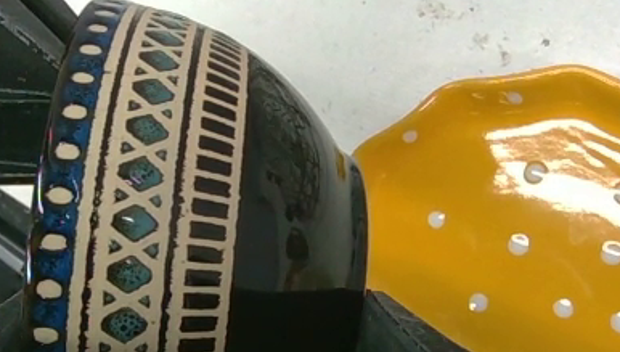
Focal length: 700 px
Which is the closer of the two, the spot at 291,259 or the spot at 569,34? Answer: spot at 291,259
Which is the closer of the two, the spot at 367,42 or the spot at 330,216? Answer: spot at 330,216
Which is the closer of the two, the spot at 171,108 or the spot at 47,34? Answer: spot at 171,108
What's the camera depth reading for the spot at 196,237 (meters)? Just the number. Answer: 0.111
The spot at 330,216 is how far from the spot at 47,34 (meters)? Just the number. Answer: 0.101
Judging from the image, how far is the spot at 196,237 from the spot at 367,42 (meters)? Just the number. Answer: 0.330
